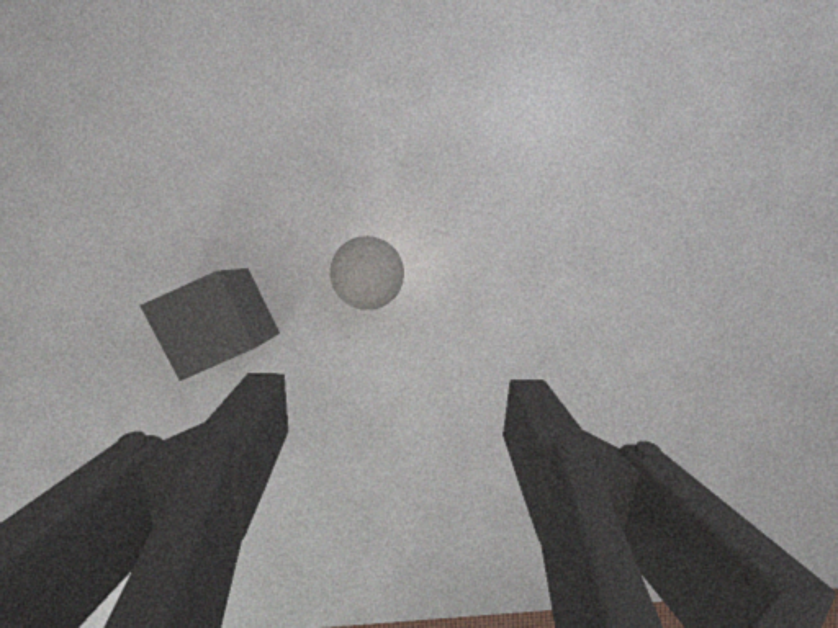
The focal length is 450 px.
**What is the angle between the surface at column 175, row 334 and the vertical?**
90 degrees

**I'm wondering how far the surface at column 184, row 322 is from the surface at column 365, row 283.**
5.2 inches

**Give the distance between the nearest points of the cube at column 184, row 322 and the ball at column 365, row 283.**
2.5 inches

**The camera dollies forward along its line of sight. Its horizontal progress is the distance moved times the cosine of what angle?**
82 degrees

